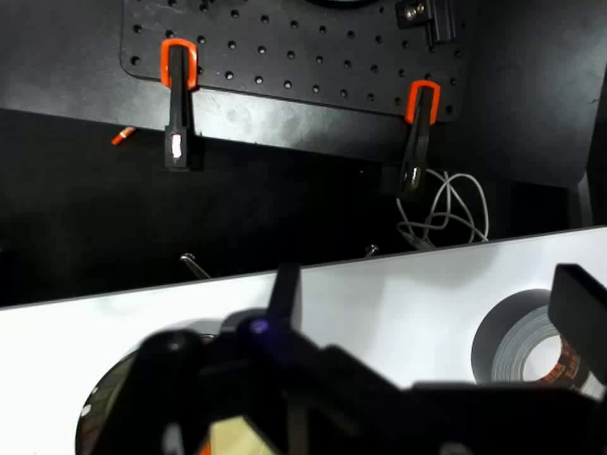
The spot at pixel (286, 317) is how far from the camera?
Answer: ~124 millimetres
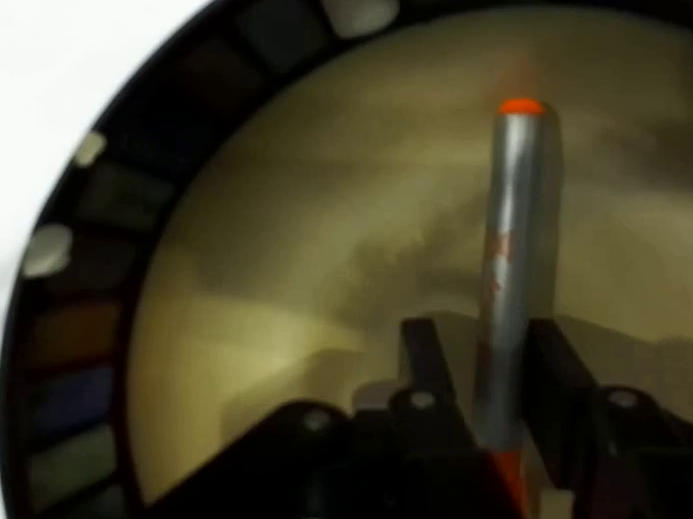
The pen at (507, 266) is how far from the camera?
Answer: ~161 millimetres
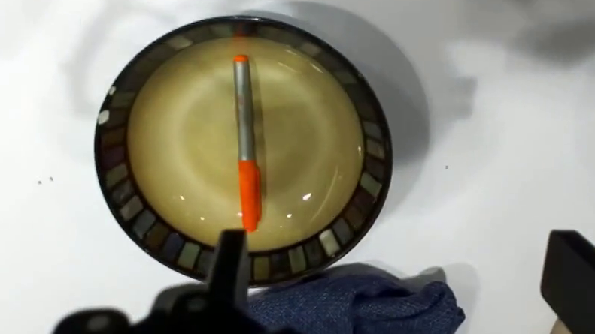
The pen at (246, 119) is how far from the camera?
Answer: ~406 millimetres
